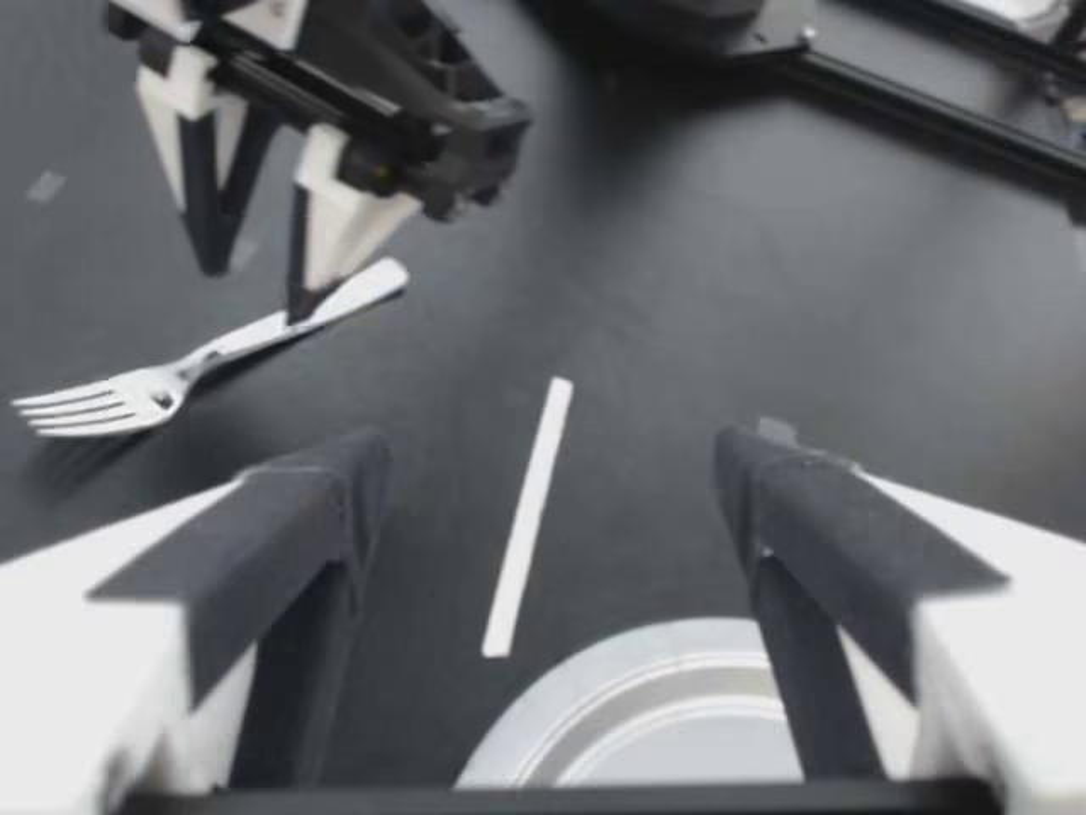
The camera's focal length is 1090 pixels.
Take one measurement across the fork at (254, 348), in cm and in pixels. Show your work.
Real span ≈ 16.3 cm
Opposite edges: (35, 432), (391, 296)
Span in the image = sqrt((391 - 35)^2 + (432 - 296)^2) = 381 px
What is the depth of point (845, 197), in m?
0.66
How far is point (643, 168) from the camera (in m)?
0.62
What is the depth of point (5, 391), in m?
0.41
